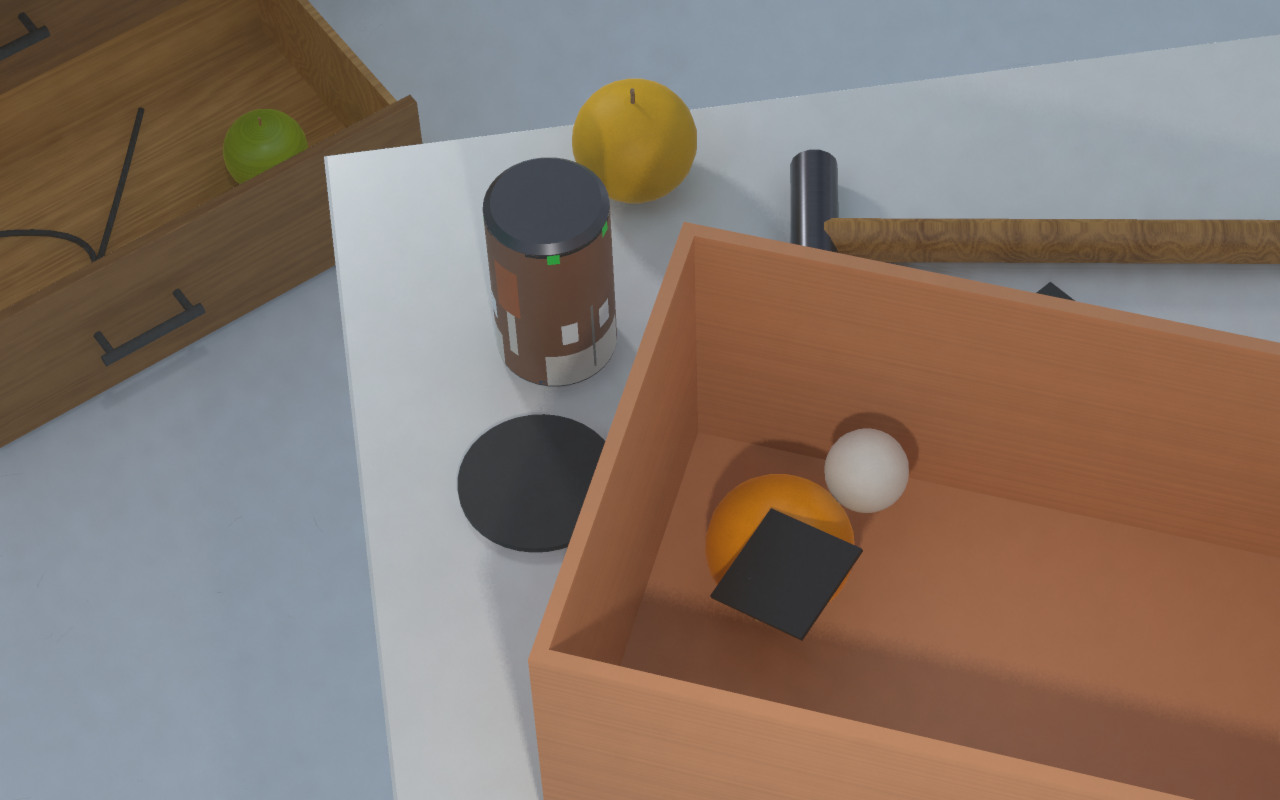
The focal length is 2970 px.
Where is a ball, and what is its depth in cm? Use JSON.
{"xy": [866, 470], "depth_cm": 148.4}
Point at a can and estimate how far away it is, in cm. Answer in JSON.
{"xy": [551, 270], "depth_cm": 153.3}
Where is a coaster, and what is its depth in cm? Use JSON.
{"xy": [529, 481], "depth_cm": 157.9}
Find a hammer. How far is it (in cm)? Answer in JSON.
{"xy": [1014, 234], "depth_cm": 164.2}
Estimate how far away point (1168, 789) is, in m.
1.46
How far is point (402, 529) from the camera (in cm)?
156.8
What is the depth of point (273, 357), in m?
2.77
